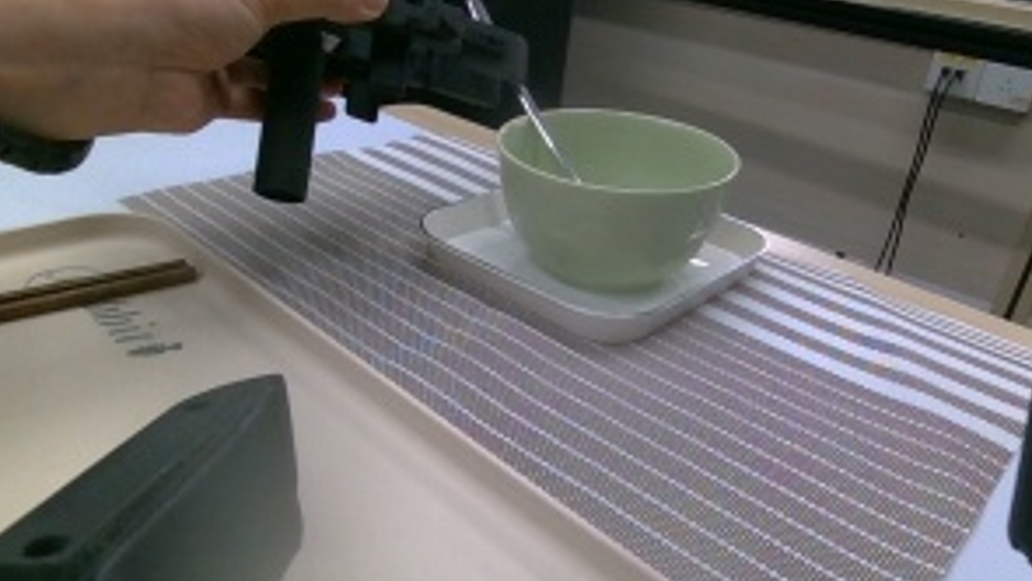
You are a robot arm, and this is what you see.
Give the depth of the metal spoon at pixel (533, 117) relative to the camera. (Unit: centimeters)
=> 40.0 cm
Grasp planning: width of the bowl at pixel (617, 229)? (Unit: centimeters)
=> 10.0 cm
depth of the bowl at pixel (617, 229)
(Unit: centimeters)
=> 33.7 cm
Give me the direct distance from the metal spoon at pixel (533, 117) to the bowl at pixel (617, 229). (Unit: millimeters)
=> 102 mm
